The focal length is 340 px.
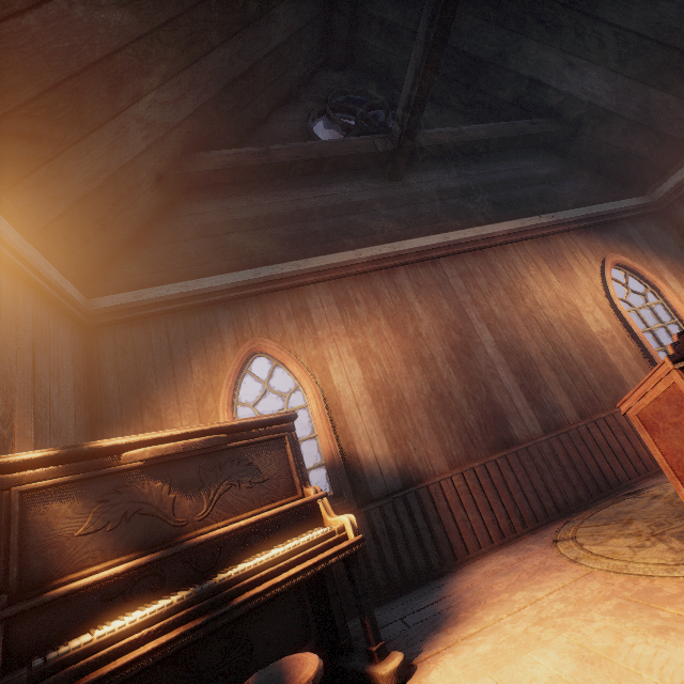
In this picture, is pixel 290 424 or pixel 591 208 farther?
pixel 591 208

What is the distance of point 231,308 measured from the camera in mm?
4535

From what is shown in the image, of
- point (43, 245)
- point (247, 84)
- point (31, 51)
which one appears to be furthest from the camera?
point (247, 84)

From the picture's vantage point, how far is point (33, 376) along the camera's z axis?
301cm

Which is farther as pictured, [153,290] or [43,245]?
[153,290]

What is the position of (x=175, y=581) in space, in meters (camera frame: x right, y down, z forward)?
(-0.93, 1.34, 1.92)

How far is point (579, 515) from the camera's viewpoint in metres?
3.72

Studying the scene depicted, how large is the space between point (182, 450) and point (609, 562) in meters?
3.19

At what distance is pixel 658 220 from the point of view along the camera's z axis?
6434 mm

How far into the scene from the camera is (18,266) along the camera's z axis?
120 inches

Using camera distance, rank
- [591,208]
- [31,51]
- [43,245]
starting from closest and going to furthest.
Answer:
[31,51], [43,245], [591,208]

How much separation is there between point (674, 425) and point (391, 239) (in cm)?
403

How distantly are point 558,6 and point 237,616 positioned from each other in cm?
845

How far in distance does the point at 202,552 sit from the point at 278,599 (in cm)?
67

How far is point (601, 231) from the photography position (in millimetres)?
6102

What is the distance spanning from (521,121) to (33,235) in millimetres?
7630

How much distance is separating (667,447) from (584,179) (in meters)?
6.13

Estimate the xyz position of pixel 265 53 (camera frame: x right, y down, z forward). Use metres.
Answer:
(-1.20, -4.53, 5.38)

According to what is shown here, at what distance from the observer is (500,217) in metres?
5.98

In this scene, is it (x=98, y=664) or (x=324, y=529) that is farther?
(x=324, y=529)

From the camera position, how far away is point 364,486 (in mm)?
3832

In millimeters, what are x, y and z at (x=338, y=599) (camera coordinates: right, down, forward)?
(-27, 1867, 2484)

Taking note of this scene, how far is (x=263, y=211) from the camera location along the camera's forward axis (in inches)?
211
